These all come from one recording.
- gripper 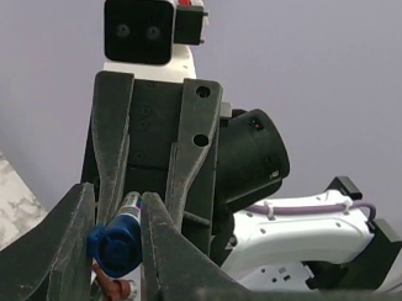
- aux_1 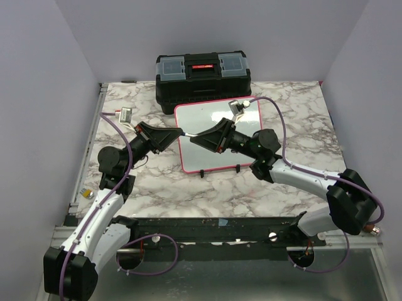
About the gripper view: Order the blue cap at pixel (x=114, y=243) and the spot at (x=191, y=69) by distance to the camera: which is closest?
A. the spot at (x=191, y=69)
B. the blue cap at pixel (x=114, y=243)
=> B
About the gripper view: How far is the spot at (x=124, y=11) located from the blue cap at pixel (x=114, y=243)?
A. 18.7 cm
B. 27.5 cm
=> A
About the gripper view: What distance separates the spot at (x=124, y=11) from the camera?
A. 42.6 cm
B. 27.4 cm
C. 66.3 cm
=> B
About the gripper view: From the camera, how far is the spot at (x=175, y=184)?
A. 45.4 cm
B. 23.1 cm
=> B
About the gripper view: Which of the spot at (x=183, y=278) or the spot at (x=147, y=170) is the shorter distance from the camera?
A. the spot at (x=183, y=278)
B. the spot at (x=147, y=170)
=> A
